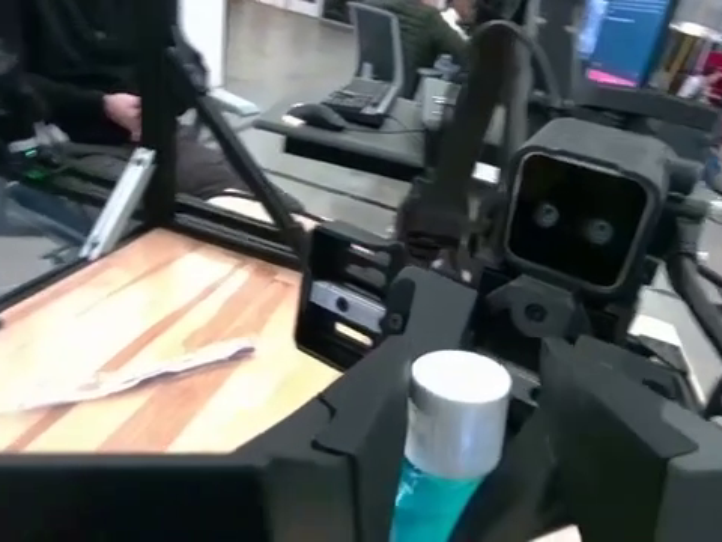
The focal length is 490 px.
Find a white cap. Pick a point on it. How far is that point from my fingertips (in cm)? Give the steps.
Where the fingertips would meet: at (476, 355), depth ~ 10.9 cm
White cap: at (461, 381), depth ~ 10.5 cm
Ahead = object depth - fingertip depth = 10.5 - 10.9 = -0.4 cm
Right of the fingertips ~ -0.4 cm
Down from the fingertips ~ 0.5 cm
Distance = sqrt(ahead**2 + right**2 + down**2) = sqrt((-0.4)**2 + (-0.4)**2 + 0.5**2) = 0.8 cm
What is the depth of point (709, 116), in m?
0.21
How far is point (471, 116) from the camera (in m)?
0.49
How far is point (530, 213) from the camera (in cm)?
16.9
